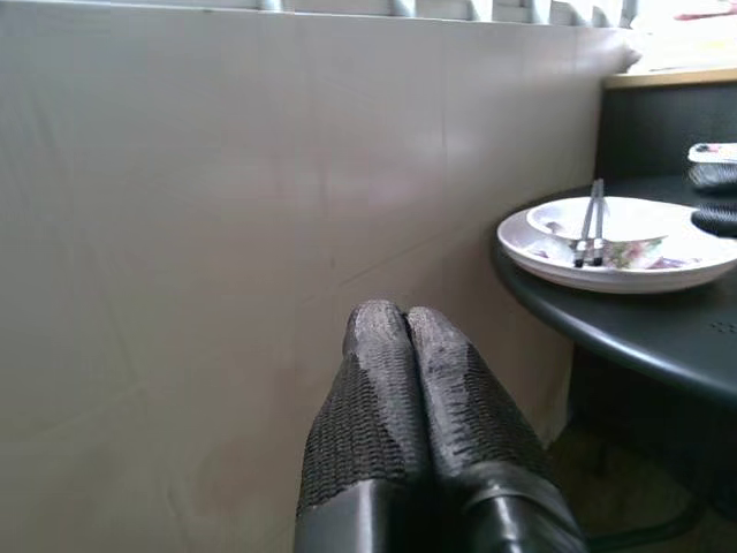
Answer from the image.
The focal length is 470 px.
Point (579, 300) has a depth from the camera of 16.0 inches.
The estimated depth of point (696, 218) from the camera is 18.3 inches.
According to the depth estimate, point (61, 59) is 9.8 inches from the camera.
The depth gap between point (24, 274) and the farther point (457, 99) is 10.9 inches.
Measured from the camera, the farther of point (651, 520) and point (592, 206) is point (651, 520).
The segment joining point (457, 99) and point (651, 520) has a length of 32.0 inches.
